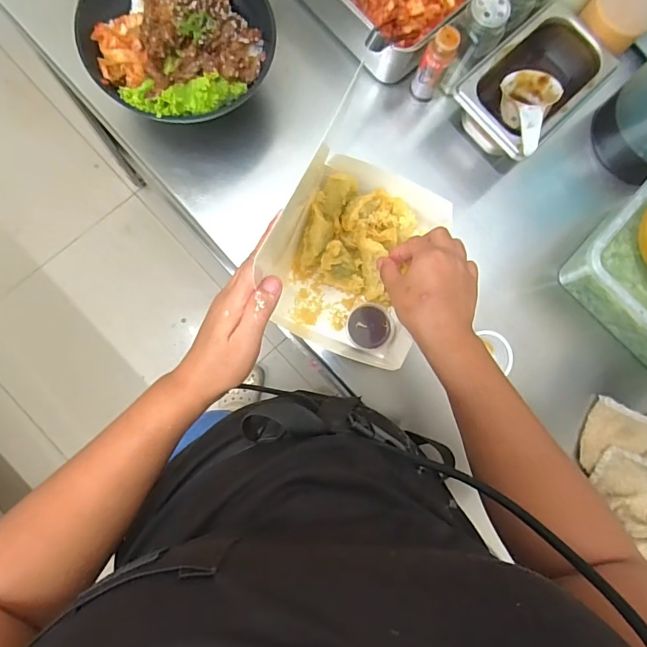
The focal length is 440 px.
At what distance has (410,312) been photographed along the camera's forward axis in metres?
0.364

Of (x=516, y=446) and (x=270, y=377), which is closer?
(x=516, y=446)

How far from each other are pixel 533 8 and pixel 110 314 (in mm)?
1173

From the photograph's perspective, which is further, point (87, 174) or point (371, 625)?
point (87, 174)

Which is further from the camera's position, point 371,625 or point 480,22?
point 480,22

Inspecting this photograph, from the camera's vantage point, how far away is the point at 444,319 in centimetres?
35.6

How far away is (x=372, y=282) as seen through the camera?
0.452m

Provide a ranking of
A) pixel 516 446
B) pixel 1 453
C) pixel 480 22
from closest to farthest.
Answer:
pixel 516 446 < pixel 480 22 < pixel 1 453

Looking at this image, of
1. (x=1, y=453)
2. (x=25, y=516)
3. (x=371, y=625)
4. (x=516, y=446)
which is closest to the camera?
(x=371, y=625)

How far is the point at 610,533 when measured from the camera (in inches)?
11.33

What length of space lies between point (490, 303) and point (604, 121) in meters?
0.249

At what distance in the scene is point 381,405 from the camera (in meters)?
0.574

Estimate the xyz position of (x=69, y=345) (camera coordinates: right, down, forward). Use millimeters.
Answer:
(-706, 62, 1228)

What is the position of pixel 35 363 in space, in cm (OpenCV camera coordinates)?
(-78.3, 10.8, 120.1)

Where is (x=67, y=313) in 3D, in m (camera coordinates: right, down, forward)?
(-0.709, -0.029, 1.222)

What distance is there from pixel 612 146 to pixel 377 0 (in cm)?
32.0

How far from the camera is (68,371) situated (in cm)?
122.2

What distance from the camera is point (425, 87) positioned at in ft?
1.589

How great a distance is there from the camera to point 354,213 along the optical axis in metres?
0.435

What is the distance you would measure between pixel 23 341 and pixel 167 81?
41.53 inches

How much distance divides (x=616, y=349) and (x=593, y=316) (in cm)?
4.7

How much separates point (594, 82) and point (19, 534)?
0.641 m

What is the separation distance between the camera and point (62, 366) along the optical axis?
122.0 centimetres
